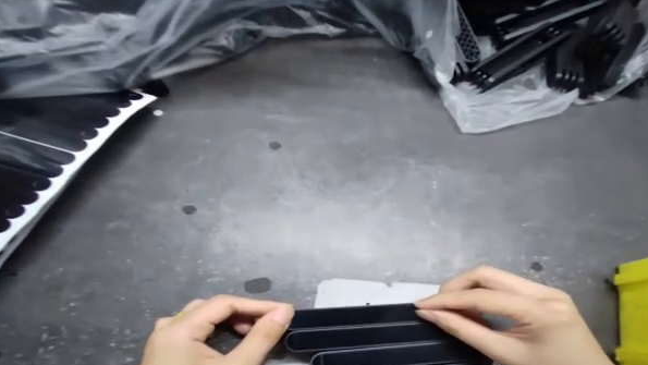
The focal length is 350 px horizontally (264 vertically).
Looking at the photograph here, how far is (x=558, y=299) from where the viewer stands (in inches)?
6.88

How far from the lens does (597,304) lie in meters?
0.265

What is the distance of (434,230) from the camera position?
0.315 meters

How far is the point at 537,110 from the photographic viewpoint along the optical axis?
0.410 metres

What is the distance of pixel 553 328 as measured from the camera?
0.164 meters

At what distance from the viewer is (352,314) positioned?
0.262 m

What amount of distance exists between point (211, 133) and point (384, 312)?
0.273m

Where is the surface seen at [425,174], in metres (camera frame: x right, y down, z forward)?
(0.103, -0.010, 0.358)

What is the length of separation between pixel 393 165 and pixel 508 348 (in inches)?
9.61

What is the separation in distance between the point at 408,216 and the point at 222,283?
0.184 meters

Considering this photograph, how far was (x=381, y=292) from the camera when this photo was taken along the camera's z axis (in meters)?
0.272

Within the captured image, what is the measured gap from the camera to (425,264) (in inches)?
11.49

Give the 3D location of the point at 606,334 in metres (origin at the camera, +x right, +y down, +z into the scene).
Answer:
(0.252, 0.171, 0.245)

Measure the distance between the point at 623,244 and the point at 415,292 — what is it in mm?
232

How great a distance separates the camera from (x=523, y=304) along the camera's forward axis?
0.577ft

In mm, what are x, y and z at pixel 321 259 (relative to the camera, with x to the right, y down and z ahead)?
(-2, 88, 294)
